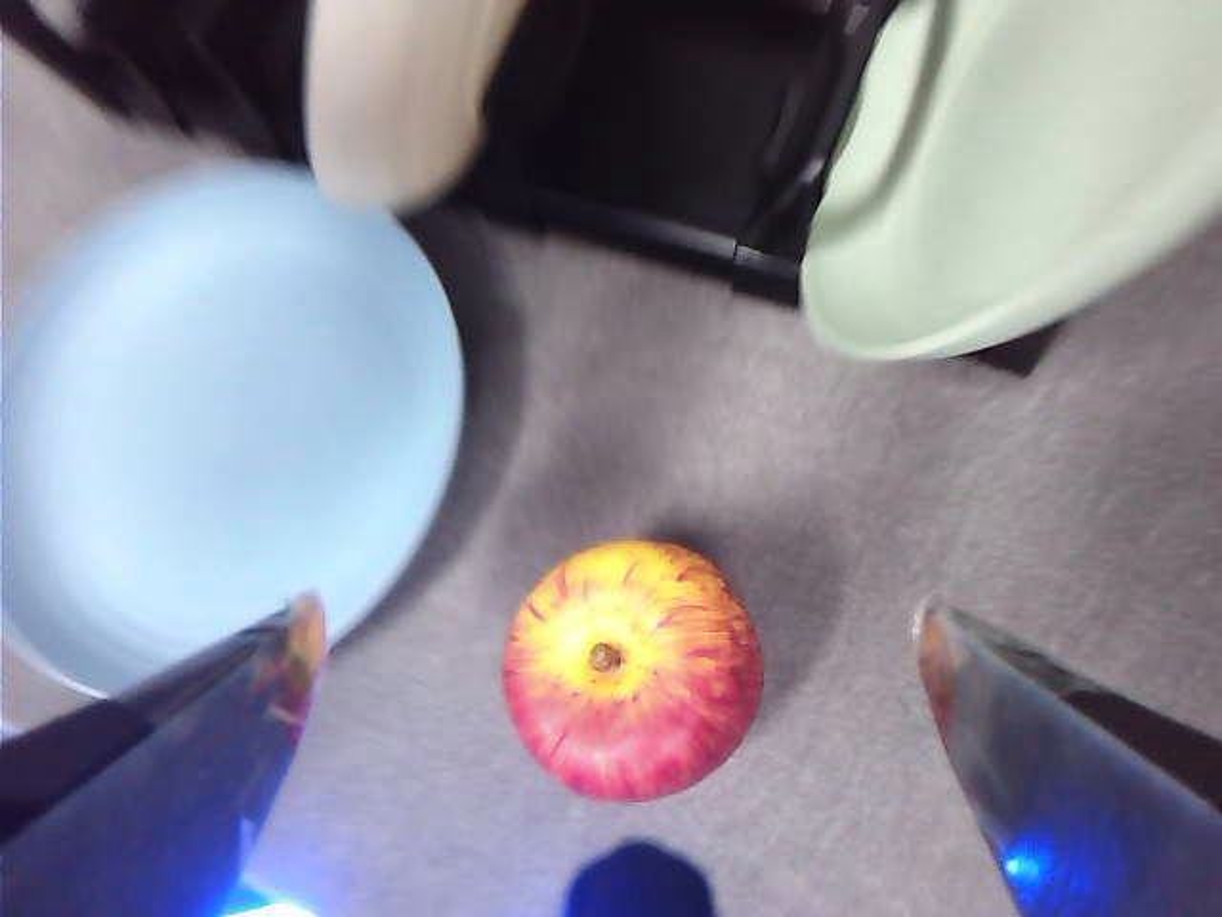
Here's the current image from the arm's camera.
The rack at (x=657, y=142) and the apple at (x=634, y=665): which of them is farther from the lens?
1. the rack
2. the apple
1. the rack
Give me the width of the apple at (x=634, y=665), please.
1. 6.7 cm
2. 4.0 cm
1. 6.7 cm
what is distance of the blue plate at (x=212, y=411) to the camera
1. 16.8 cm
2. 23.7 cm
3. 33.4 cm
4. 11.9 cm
3. 33.4 cm
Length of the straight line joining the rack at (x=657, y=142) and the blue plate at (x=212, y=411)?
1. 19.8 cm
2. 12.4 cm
1. 19.8 cm
